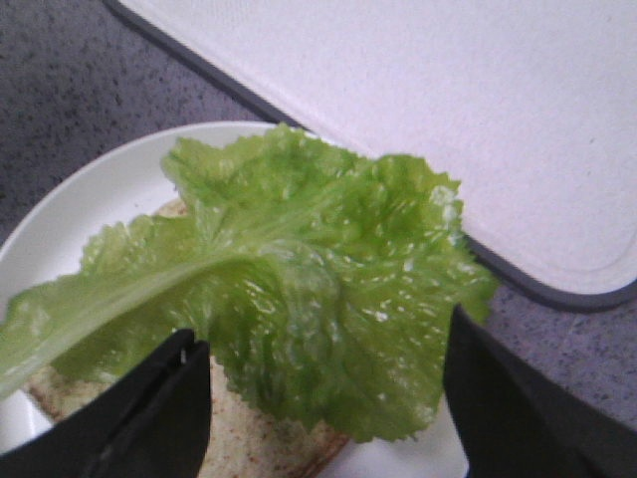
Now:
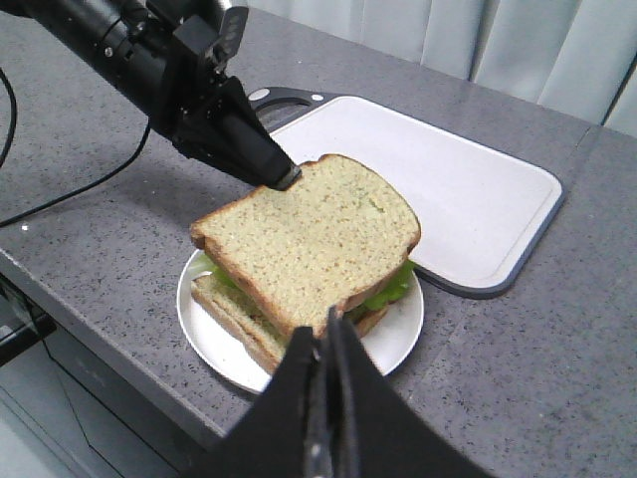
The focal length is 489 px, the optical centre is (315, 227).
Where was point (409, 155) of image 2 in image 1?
out of view
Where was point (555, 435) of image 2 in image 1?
out of view
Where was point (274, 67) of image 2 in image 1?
out of view
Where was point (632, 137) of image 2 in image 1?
out of view
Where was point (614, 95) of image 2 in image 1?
out of view
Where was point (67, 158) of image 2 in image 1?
out of view
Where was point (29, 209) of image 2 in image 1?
out of view
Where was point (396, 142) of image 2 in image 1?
out of view
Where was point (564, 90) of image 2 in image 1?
out of view
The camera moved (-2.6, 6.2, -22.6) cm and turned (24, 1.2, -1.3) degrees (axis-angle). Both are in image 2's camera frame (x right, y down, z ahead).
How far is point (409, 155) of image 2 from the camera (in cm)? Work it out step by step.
Same point in image 1: out of view, so can't triangulate
Depth ≈ 55.6 cm
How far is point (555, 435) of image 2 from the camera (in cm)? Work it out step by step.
Same point in image 1: out of view, so can't triangulate
Depth ≈ 31.8 cm
